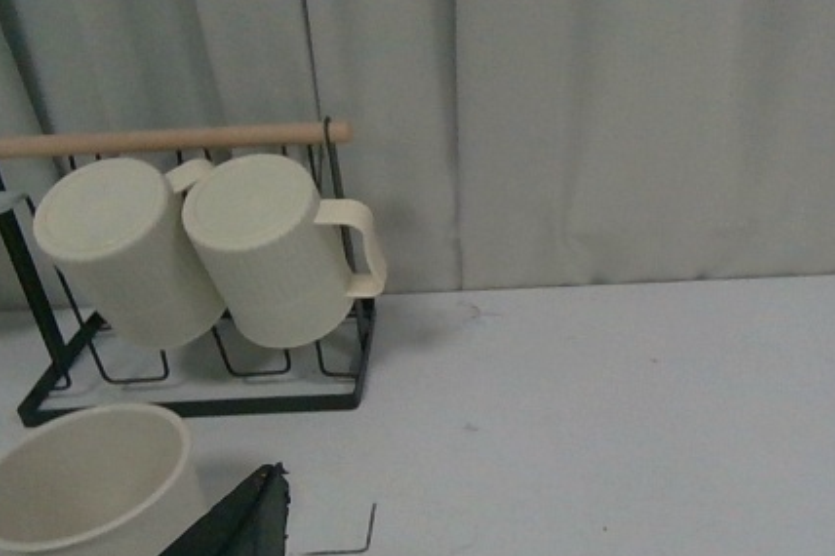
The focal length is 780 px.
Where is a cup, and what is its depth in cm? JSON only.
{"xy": [260, 225], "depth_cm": 42.2}
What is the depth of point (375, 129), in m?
0.547
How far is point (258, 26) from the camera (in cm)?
49.5
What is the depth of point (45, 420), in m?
0.518
